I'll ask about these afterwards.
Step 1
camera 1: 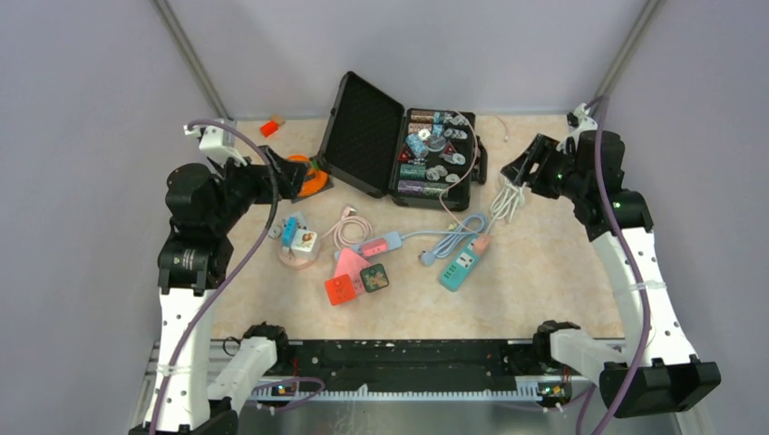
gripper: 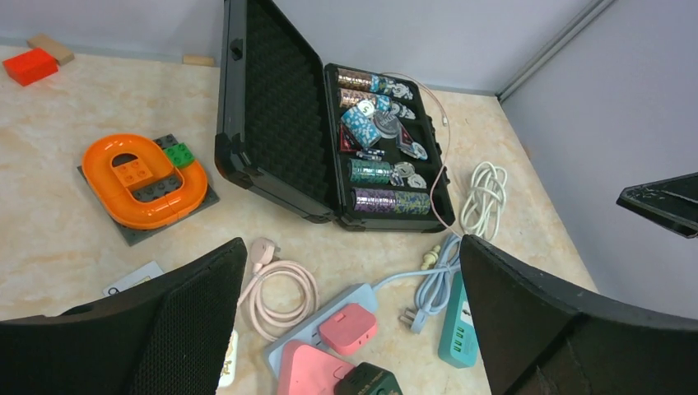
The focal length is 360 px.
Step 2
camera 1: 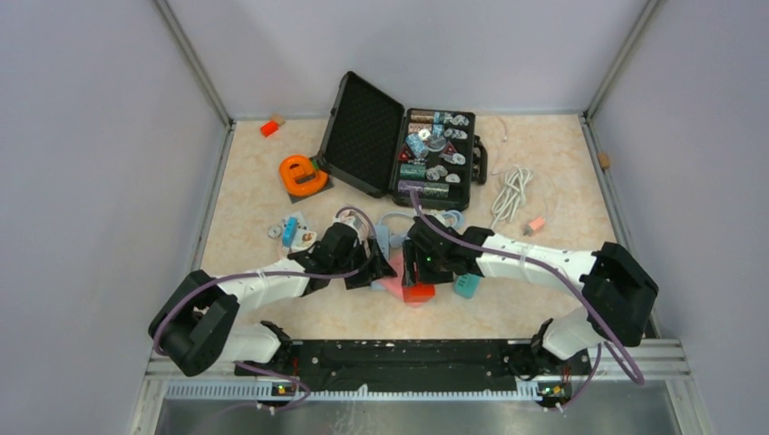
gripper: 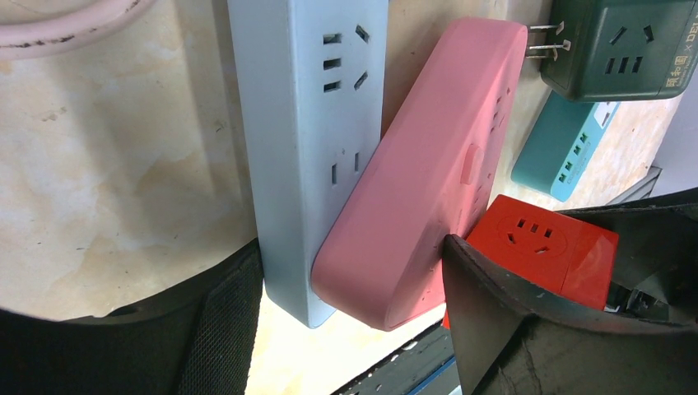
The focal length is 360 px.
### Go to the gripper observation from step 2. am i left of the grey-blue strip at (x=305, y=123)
no

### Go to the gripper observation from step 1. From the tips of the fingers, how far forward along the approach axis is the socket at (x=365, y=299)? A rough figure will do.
14 cm

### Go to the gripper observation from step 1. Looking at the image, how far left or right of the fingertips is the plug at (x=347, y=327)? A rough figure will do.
1 cm left

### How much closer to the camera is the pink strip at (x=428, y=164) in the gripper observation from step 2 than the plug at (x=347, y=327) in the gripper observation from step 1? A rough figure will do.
33 cm

